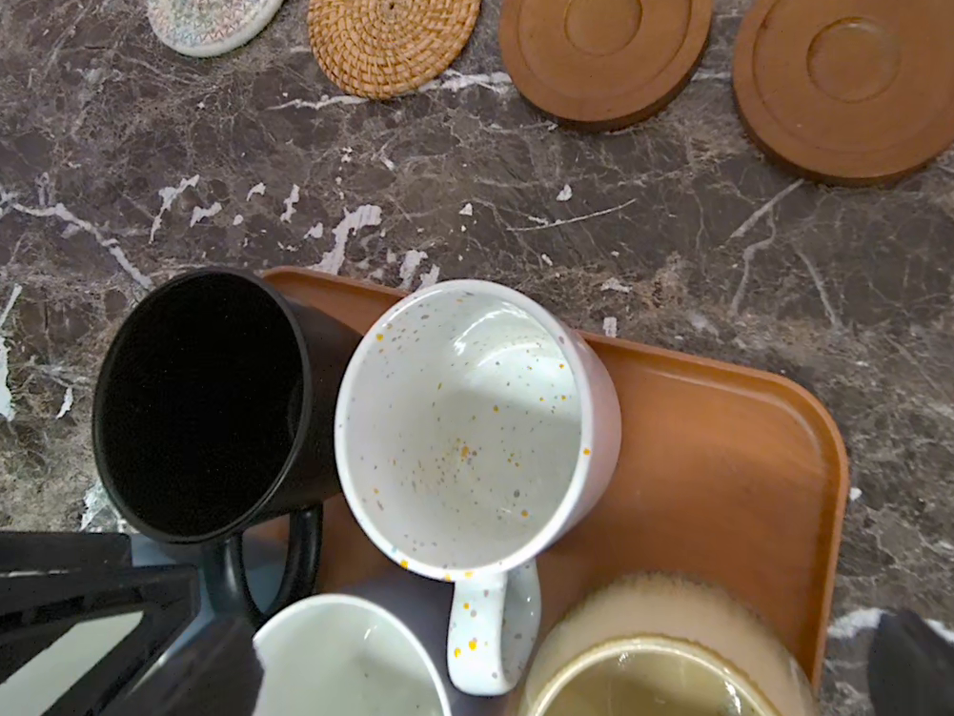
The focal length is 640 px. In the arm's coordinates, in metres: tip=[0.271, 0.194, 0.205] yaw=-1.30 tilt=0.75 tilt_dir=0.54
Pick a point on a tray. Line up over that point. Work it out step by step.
Tray: pixel (748, 405)
Where the gripper would land: (659, 522)
Error right in the picture ≈ 0.039 m
Error up in the picture ≈ 0.045 m
Picture right, in the arm's axes = (cos(yaw), sin(yaw)) = (cos(-1.30), sin(-1.30)) = (0.267, -0.964)
Picture up, in the arm's axes = (-sin(yaw), cos(yaw)) = (0.964, 0.267)
Move = error right × picture right + error up × picture up = 0.039 × (0.267, -0.964) + 0.045 × (0.964, 0.267) = (0.054, -0.026) m
New position = tip + move = (0.271, 0.194) + (0.054, -0.026) = (0.325, 0.168) m
Length of the move = √(0.054² + (-0.026)²) = 0.060 m
Already lined up (within 0.02 m)? 0.060 ≥ 0.02, so no
